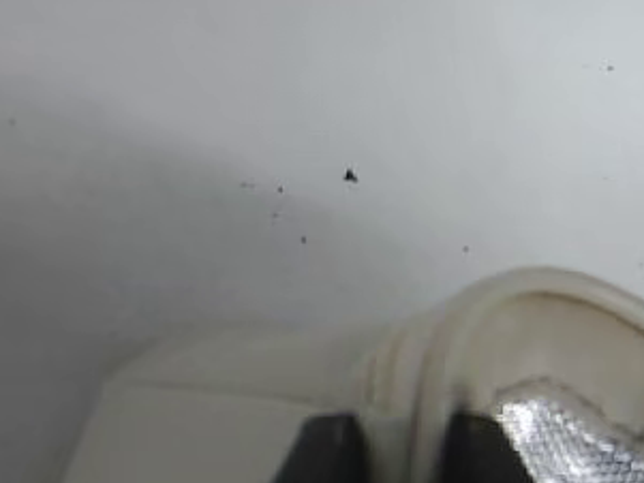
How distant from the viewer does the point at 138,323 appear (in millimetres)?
251

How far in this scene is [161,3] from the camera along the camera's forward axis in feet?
0.867

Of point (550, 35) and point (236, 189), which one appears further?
point (550, 35)

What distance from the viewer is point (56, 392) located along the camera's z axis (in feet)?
0.797

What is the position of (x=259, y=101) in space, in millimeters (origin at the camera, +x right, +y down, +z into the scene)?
(-16, -36, 269)

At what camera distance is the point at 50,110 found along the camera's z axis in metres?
0.251

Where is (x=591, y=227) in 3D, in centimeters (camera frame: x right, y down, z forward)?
(7.7, -0.4, 29.7)

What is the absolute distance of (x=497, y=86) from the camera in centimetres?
29.4

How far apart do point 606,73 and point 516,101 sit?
33mm

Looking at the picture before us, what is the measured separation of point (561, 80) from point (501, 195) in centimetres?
4.1

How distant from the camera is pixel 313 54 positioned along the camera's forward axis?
27.6 centimetres

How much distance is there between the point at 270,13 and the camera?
0.898 ft

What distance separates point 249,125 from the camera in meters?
0.267

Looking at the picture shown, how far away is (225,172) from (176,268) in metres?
0.027

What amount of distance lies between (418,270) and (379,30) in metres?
0.066

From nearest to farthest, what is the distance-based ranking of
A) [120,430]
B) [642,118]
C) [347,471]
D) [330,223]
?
[347,471]
[120,430]
[330,223]
[642,118]

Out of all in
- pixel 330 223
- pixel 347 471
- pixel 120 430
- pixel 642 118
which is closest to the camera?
pixel 347 471

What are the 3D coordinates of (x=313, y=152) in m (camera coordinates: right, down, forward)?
(-0.002, -0.023, 0.272)

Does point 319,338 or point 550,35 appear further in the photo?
point 550,35

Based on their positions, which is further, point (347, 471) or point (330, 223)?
point (330, 223)

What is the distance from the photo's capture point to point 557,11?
304mm

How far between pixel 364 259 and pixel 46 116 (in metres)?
0.086

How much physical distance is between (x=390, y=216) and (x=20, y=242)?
0.093m
